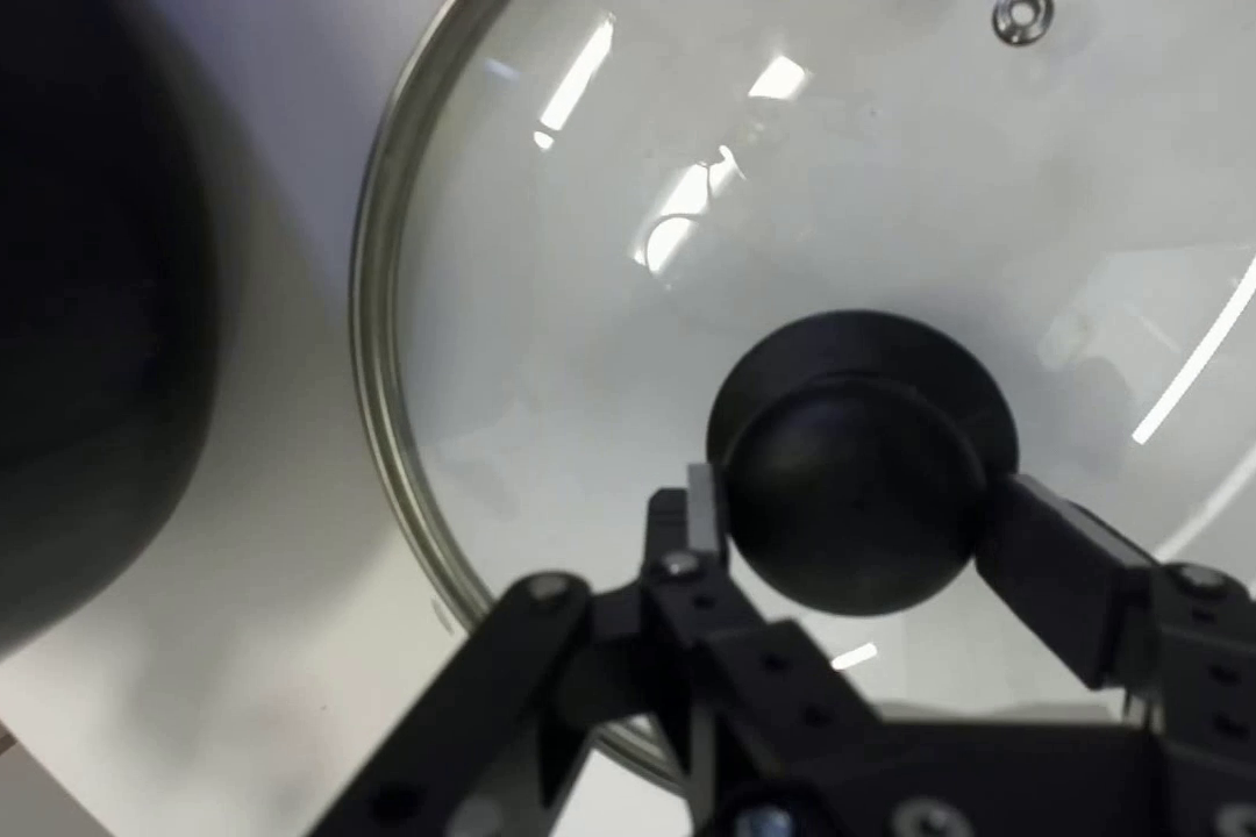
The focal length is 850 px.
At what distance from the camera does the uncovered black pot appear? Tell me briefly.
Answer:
The z-distance from the camera to the uncovered black pot is 167 mm.
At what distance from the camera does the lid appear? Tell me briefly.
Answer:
The z-distance from the camera to the lid is 186 mm.
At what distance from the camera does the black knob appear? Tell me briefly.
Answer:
The z-distance from the camera to the black knob is 158 mm.
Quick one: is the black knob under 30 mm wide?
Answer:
No
